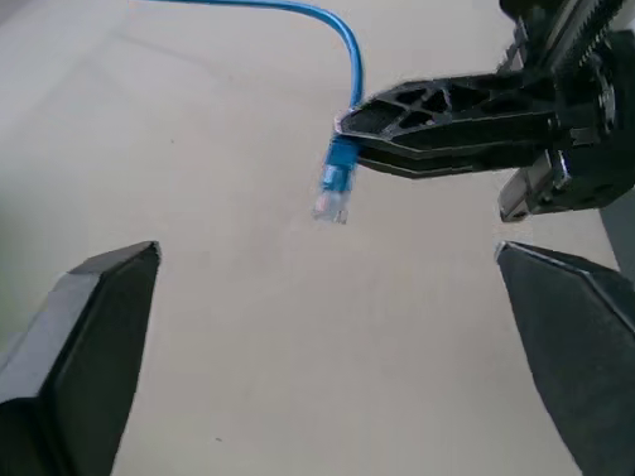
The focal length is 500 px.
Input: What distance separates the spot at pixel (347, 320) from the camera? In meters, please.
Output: 0.220 meters
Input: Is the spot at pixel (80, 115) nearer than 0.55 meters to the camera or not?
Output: Yep
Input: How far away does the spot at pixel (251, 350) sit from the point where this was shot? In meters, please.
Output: 0.200 meters
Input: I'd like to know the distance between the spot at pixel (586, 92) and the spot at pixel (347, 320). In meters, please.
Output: 0.125 meters
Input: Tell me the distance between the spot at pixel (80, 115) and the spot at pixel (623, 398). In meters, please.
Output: 0.268 meters
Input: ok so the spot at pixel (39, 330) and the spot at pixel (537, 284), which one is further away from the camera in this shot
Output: The spot at pixel (537, 284)
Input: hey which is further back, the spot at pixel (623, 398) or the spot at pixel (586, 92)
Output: The spot at pixel (586, 92)
